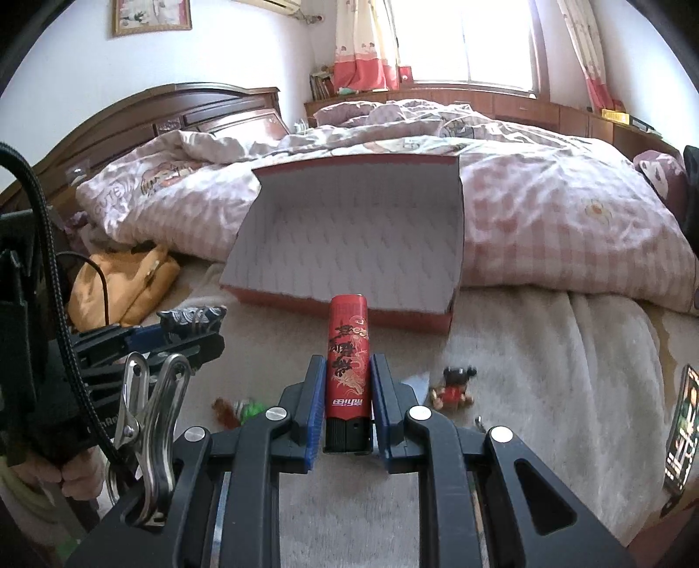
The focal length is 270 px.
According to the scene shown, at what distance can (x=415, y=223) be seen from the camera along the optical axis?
32.2cm

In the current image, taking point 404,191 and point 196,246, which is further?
point 196,246

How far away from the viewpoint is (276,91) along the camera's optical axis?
159.5 centimetres

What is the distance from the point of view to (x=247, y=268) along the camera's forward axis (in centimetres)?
35.8

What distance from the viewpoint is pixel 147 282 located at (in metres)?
0.397

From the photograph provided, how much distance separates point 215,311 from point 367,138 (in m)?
0.541

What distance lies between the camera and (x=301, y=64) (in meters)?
1.873

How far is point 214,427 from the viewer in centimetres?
20.3

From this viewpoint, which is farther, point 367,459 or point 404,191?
point 404,191

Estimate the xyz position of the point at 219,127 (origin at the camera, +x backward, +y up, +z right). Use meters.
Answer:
(-1.209, 0.968, -0.758)

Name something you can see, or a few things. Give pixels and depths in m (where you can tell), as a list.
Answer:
- red lighter (348, 350): 0.120 m
- pouch (192, 317): 0.158 m
- red box (357, 244): 0.333 m
- phone (682, 428)

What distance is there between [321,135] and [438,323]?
2.058ft

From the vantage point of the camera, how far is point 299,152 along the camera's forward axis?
58.8 cm

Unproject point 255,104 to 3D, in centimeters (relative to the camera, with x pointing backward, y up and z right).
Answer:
(-145.9, 133.1, -66.1)

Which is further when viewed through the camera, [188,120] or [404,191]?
[188,120]

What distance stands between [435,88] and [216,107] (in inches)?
66.24

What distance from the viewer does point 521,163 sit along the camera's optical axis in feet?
1.048

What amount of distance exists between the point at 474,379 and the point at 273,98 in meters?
2.218
